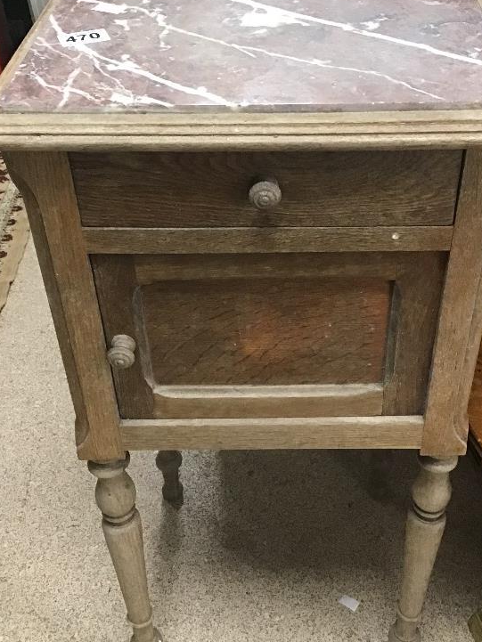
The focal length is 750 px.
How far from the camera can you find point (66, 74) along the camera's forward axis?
55 centimetres

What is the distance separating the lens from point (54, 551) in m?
1.10

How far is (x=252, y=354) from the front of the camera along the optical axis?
660 millimetres

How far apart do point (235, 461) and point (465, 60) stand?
0.80 metres

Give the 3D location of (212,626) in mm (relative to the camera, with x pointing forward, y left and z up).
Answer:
(1007, 37, -401)

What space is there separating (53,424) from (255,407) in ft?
2.26

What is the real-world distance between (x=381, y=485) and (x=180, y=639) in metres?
0.36

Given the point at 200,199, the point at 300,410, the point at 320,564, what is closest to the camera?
the point at 200,199

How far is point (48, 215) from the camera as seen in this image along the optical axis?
56 centimetres

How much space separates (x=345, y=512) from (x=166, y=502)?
10.6 inches

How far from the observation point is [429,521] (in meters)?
0.77

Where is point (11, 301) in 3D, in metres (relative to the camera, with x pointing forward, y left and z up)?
(1.53, 0.46, 0.04)

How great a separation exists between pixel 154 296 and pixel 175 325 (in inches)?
1.3

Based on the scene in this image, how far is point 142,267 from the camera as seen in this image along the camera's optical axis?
596 millimetres

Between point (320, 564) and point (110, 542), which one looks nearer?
point (110, 542)

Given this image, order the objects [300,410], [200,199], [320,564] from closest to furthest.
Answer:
1. [200,199]
2. [300,410]
3. [320,564]

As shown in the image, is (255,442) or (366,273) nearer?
(366,273)

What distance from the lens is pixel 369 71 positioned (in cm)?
54

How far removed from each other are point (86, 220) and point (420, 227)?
0.25 meters

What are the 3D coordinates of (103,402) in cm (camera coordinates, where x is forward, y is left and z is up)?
(68, 12, -7)

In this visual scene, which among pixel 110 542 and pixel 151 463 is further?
pixel 151 463

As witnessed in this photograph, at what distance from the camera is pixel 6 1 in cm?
190

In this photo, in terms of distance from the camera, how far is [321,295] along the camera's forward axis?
62cm
